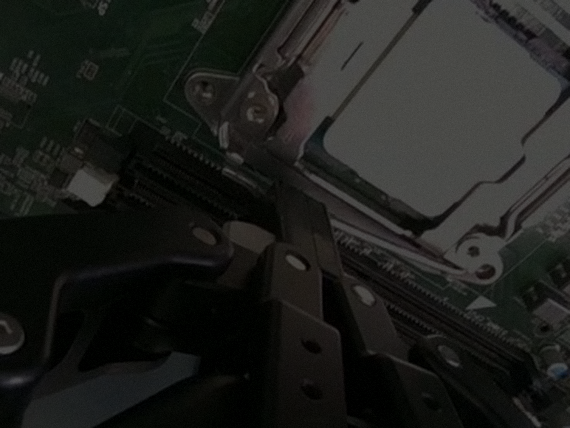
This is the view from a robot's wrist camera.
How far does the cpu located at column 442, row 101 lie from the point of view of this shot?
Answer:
14.3 cm
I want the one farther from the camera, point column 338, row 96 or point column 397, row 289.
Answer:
point column 397, row 289
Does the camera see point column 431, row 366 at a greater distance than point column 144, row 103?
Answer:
no
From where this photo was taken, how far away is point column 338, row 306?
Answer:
11.8 cm
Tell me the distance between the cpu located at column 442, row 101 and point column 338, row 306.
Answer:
5.5 cm
